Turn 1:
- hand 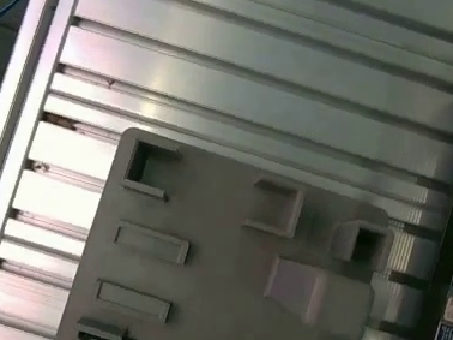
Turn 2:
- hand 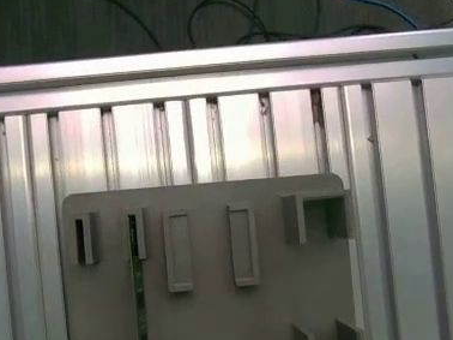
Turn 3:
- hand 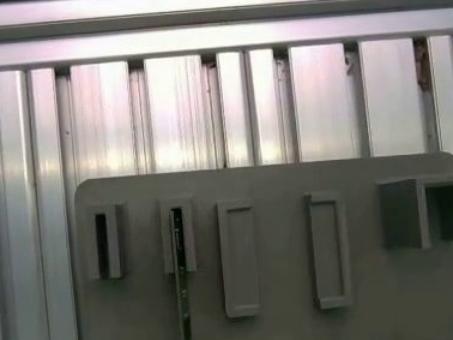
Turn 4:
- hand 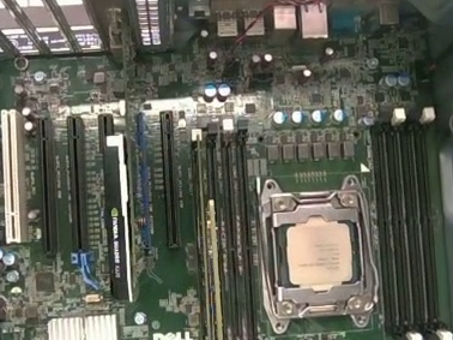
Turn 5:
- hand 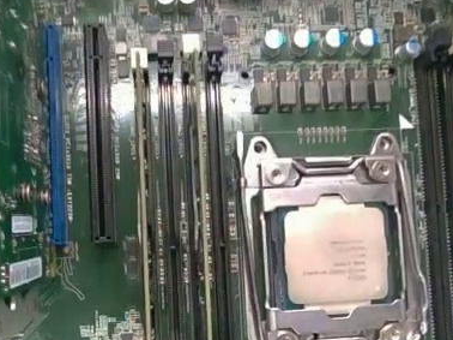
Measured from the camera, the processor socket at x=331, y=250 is 19.9 cm away.
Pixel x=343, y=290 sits 19.7 cm from the camera.
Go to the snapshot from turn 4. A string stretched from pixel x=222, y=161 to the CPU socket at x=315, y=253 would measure 8.6 cm.
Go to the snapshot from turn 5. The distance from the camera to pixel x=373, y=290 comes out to 19.9 cm.
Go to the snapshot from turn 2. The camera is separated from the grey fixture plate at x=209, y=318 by 33.6 cm.
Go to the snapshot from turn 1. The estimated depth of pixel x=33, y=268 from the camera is 35.4 cm.
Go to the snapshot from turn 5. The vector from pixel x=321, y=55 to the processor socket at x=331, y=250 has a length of 8.5 cm.
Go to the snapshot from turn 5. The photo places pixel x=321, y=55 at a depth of 21.6 cm.
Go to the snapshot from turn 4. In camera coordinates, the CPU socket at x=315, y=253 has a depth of 31.6 cm.
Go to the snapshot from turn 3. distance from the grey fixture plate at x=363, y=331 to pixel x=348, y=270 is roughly 3.6 cm
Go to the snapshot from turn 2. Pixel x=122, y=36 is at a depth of 121.0 cm.
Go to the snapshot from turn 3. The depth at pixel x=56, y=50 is 25.6 cm.
